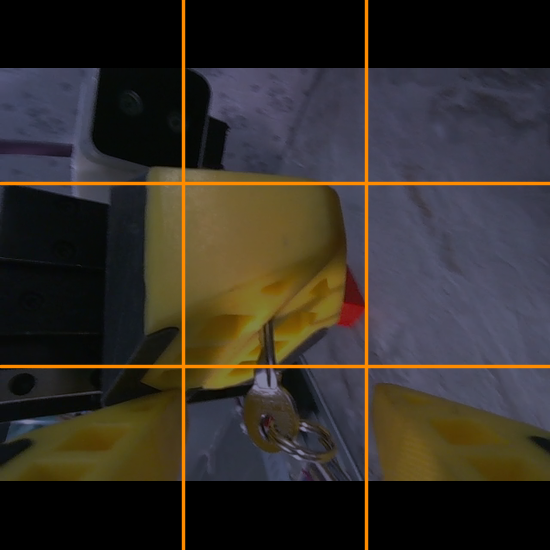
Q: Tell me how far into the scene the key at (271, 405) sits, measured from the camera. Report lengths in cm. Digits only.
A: 7.4
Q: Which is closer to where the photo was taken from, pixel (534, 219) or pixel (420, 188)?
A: pixel (534, 219)
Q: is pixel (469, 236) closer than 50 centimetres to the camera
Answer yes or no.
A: Yes
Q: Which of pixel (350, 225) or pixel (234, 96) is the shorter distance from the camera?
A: pixel (350, 225)
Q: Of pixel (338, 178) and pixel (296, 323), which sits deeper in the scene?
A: pixel (338, 178)
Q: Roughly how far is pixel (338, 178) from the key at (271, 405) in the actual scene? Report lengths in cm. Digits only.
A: 36.3
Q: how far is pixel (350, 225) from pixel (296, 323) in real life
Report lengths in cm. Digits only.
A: 28.7
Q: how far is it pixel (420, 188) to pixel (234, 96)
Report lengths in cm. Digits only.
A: 40.8
